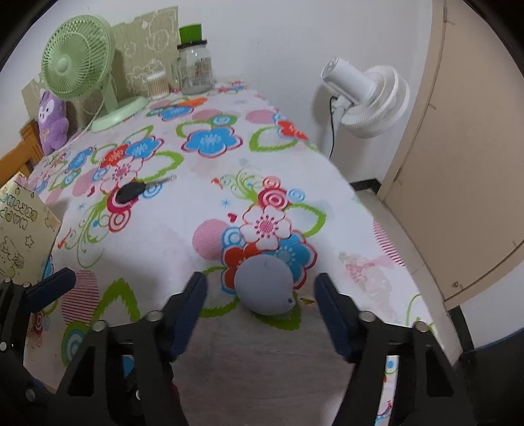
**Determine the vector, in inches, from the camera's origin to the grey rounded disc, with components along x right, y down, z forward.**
0.1, 1.5, 4.9

